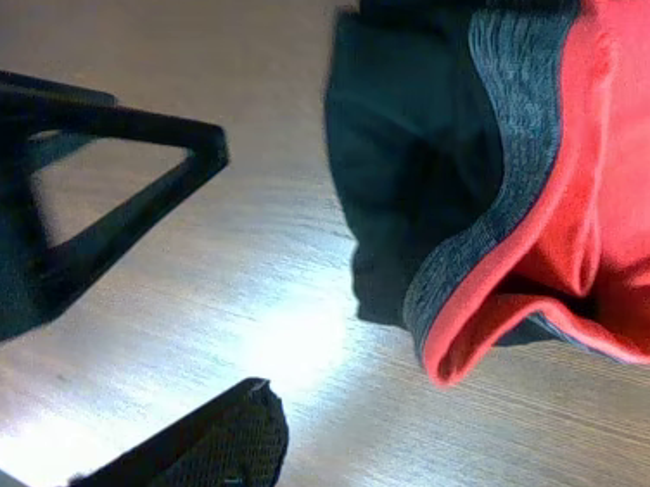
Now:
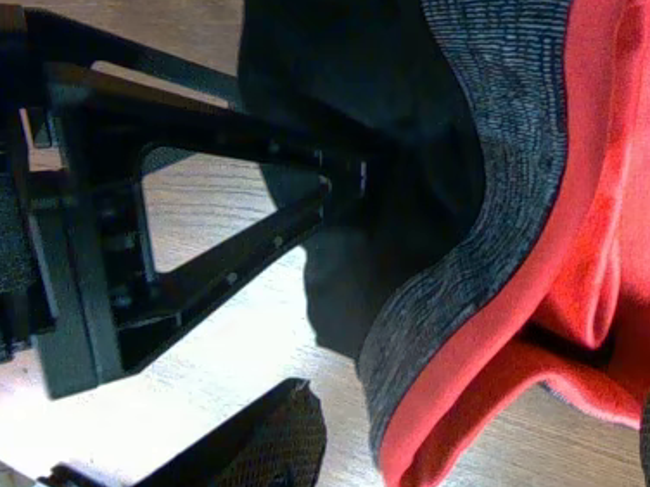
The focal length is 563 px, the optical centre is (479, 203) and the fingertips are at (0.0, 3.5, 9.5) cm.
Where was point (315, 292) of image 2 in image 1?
[361, 270]
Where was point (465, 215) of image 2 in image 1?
[488, 196]
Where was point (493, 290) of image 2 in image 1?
[509, 230]
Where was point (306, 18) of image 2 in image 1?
[379, 57]
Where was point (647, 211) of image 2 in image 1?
[617, 196]
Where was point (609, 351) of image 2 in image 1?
[595, 308]
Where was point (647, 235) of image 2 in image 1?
[618, 215]
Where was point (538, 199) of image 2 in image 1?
[541, 169]
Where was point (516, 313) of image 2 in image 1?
[526, 240]
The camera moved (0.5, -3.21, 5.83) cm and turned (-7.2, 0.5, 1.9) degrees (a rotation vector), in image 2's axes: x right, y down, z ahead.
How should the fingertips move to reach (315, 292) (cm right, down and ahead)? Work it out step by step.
In image 1: (361, 270)
Lens distortion: small
With the camera's turn undone = (361, 270) rotated by (7.2, -0.5, -1.9) degrees = (358, 203)
Parallax in y = 203 - 292 = -89 px
Pixels from centre = 203 - 203 = 0 px
Depth = (focal length * move down - pixels from centre * move ahead) / parallax = (563 * (-3.21) - 0 * 5.83) / (-89) = (-1807.23 - 0) / (-89) = -1807.23 / (-89) = 20.3 cm
Right of the camera = (x - centre x) * depth / focal length = (315 - 479) * 20.3 / 563 = -5.9 cm
Down from the camera = (y - centre y) * depth / focal length = (292 - 203) * 20.3 / 563 = 3.2 cm
Offset = (right, down, depth) - fingertips = (-5.9, 3.2, 20.3) - (0.0, 3.5, 9.5) = (-5.9, -0.3, 10.8) cm
Would closing now pinch that exact spot? no
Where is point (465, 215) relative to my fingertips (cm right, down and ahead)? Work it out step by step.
In image 1: (488, 196)
Lens distortion: small
With the camera's turn undone = (488, 196) rotated by (7.2, -0.5, -1.9) degrees = (482, 125)
Parallax in y = 125 - 215 = -90 px
Pixels from centre = 125 - 203 = -78 px
Depth = (focal length * move down - pixels from centre * move ahead) / parallax = (563 * (-3.21) - (-78) * 5.83) / (-90) = (-1807.23 - (-454.74)) / (-90) = -1352.49 / (-90) = 15.0 cm
Right of the camera = (x - centre x) * depth / focal length = (465 - 479) * 15.0 / 563 = -0.4 cm
Down from the camera = (y - centre y) * depth / focal length = (215 - 203) * 15.0 / 563 = 0.3 cm
Offset = (right, down, depth) - fingertips = (-0.4, 0.3, 15.0) - (0.0, 3.5, 9.5) = (-0.4, -3.2, 5.5) cm
Would closing now pinch that exact spot? no
